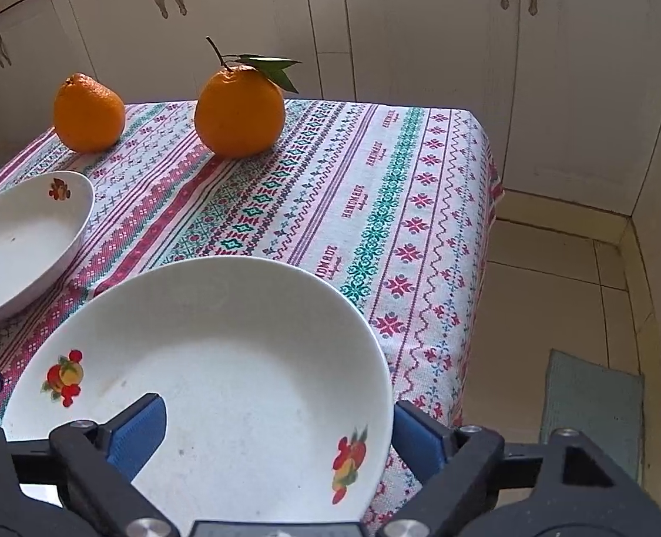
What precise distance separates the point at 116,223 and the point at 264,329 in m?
0.21

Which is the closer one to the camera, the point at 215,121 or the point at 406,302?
the point at 406,302

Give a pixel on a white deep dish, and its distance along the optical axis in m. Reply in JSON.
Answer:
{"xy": [12, 247], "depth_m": 0.318}

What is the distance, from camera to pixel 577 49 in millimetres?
749

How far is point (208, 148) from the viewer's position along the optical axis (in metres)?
0.40

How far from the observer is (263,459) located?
0.16 metres

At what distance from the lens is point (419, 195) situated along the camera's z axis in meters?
0.32

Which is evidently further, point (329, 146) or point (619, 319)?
point (619, 319)

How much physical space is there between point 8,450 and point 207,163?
1.141 feet

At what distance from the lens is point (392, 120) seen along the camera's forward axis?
0.41 m

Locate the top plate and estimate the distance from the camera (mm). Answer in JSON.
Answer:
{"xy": [223, 363], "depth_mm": 190}

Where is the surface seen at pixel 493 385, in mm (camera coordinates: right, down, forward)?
(325, 223, 801)

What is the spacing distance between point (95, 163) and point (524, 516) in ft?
1.58

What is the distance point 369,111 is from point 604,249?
926 mm

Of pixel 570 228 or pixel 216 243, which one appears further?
pixel 570 228

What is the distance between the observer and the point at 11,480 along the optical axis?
5.4 cm

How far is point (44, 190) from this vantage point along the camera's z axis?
1.118ft

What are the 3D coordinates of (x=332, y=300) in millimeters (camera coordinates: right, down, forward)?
(1, 13, 176)

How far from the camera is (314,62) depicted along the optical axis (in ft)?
3.25
